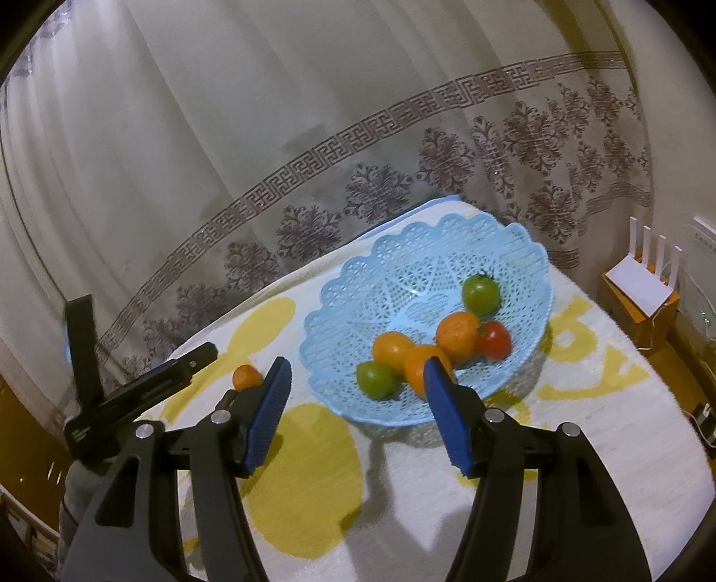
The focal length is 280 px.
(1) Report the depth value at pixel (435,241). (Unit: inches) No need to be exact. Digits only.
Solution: 11
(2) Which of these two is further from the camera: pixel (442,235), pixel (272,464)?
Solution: pixel (442,235)
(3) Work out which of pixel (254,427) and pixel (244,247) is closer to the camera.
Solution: pixel (254,427)
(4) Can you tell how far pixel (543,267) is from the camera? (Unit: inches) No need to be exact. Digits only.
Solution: 6
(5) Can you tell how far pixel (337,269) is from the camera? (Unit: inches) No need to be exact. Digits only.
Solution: 17
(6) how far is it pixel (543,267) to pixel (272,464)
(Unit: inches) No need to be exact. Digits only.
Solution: 11
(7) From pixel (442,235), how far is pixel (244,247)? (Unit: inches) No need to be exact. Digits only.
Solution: 17
